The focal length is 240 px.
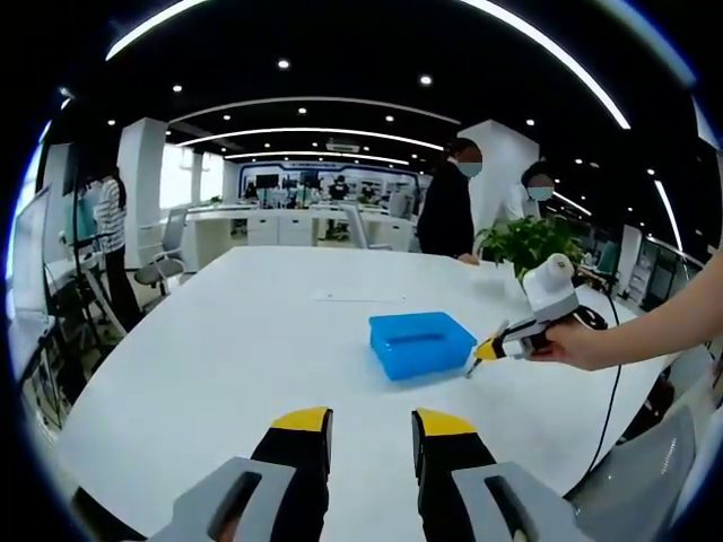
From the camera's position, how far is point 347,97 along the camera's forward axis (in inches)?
104.80

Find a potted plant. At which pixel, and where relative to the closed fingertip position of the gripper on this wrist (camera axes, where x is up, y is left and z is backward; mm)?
(531, 242), offset (216, -485, -498)

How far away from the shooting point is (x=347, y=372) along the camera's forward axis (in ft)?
1.197

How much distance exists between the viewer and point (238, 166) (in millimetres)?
4846

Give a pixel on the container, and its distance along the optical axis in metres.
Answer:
(420, 342), 0.458 metres

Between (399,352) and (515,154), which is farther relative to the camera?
(515,154)

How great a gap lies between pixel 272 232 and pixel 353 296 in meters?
2.263

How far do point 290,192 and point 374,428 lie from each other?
5.401 m

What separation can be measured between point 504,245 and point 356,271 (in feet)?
1.715

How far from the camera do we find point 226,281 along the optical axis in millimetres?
625

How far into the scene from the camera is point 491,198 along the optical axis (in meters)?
2.728

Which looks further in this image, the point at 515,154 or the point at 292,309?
the point at 515,154

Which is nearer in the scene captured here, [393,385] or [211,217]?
[393,385]

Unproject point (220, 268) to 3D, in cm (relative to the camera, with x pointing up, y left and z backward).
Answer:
(8.9, 54.7, -72.4)

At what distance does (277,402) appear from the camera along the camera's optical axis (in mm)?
284

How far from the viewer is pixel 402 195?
329.6cm

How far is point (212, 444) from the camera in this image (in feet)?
0.638

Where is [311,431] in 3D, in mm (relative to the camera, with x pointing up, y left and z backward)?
(-57, 26, -83)

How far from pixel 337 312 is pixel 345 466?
1.203 feet
